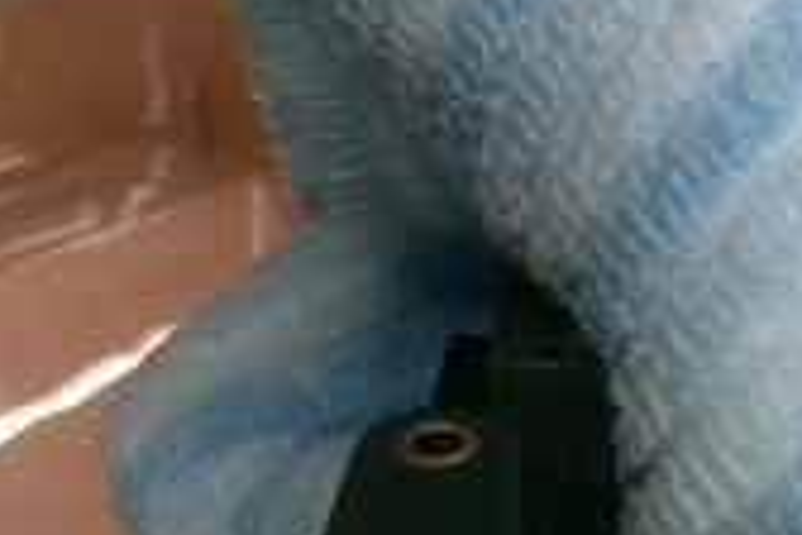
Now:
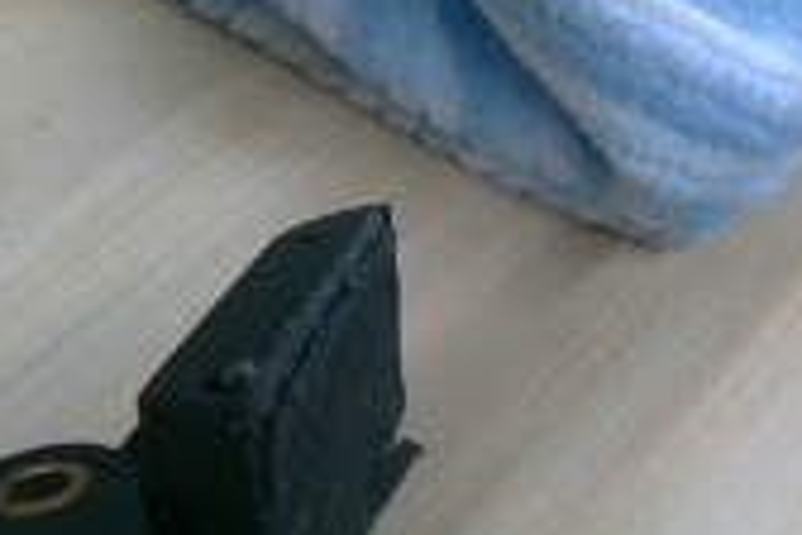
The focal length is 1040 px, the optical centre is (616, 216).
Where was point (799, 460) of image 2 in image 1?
out of view
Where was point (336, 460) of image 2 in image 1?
on the gripper
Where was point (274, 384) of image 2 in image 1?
on the gripper
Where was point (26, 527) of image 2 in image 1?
on the gripper
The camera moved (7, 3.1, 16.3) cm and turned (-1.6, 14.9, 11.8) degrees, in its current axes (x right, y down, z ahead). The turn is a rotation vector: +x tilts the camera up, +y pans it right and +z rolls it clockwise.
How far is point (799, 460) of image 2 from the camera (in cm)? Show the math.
In image 1: out of view, so can't triangulate
Depth ≈ 19.1 cm
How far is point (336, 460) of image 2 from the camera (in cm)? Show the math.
In image 1: it moves with the camera, so can't triangulate
Depth ≈ 8.1 cm
